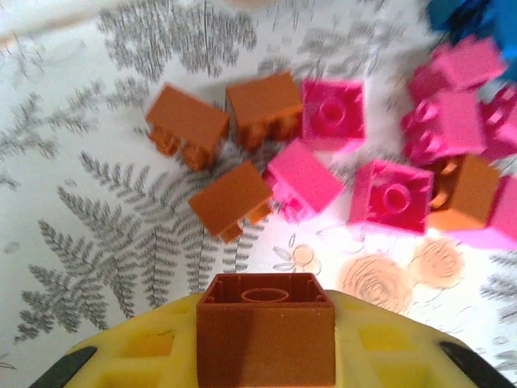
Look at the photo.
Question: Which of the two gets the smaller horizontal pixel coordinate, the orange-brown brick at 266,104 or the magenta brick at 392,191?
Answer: The orange-brown brick

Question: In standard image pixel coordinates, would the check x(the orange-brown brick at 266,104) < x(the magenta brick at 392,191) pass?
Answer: Yes

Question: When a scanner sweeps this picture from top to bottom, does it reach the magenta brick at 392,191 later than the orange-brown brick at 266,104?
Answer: Yes

